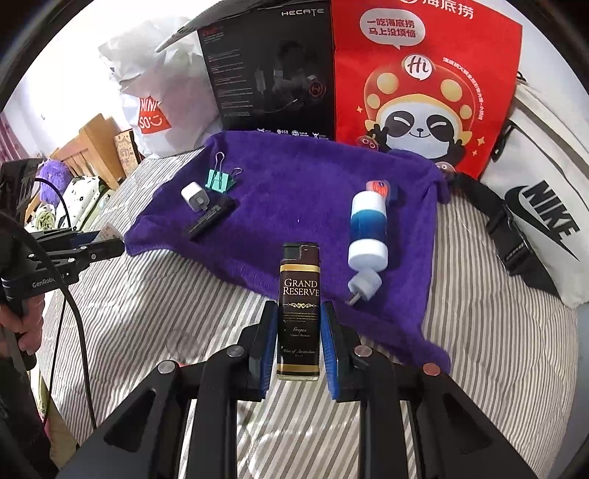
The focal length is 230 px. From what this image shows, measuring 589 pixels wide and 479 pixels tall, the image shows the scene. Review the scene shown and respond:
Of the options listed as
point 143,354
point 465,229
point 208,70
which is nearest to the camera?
point 143,354

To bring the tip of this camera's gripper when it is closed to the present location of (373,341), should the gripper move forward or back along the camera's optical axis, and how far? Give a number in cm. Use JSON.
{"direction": "forward", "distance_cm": 4.3}

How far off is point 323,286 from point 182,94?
0.37m

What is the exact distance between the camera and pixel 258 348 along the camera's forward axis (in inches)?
3.13

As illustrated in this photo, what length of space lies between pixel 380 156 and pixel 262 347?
260 mm

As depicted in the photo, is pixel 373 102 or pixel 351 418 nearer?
pixel 351 418

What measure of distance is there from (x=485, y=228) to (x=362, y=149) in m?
0.20

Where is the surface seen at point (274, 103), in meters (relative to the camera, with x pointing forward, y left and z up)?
(0.294, 0.038, 0.226)

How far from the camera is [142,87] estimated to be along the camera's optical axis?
217 millimetres

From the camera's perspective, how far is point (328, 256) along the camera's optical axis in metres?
0.22

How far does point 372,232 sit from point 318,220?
0.07m

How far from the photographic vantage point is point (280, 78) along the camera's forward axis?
0.26 metres

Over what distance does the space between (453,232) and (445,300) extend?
0.09 meters

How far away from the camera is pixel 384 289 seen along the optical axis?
0.635 ft

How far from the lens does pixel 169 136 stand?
32.7 cm

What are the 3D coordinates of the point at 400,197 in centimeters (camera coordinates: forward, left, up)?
(25.0, -12.3, 6.4)

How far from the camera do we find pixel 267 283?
17.6cm

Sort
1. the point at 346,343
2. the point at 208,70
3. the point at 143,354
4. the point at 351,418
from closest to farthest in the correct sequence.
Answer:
the point at 346,343, the point at 351,418, the point at 143,354, the point at 208,70

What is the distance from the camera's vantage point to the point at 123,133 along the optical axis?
0.55m

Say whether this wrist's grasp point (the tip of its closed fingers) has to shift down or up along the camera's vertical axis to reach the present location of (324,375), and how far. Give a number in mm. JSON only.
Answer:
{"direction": "down", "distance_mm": 66}

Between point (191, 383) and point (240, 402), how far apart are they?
12.3 centimetres

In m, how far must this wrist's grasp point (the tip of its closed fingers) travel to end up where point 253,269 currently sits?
0.07

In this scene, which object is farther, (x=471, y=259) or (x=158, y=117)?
(x=158, y=117)

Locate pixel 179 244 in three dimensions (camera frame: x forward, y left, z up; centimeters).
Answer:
(21.2, 12.5, 0.6)

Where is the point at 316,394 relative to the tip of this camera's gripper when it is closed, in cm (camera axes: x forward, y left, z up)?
(2.8, -1.2, -8.0)

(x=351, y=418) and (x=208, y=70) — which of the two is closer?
(x=351, y=418)

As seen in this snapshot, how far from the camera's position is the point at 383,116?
0.24 meters
